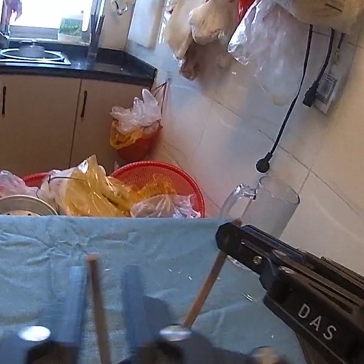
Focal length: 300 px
- Looking at this photo, what's the depth of pixel x=119, y=235? A rough figure will do. Spell it out.
- forty-eight centimetres
- Looking at this photo, what's the depth of pixel x=357, y=267? A rough figure will do. Spell it out.
- fifty-one centimetres
- Looking at this photo, what's the depth of pixel x=235, y=35? A rough figure will do. Spell it out.
- sixty-three centimetres
- Looking at this photo, what's the depth of pixel x=272, y=88? A rough figure will do. Spell it out.
- sixty-five centimetres
- Looking at this photo, what's the depth of pixel x=253, y=87? A rough figure will do. Spell it out.
- eighty centimetres
- Looking at this photo, what's the depth of pixel x=110, y=267? A rough figure will do. Spell it out.
- forty-one centimetres
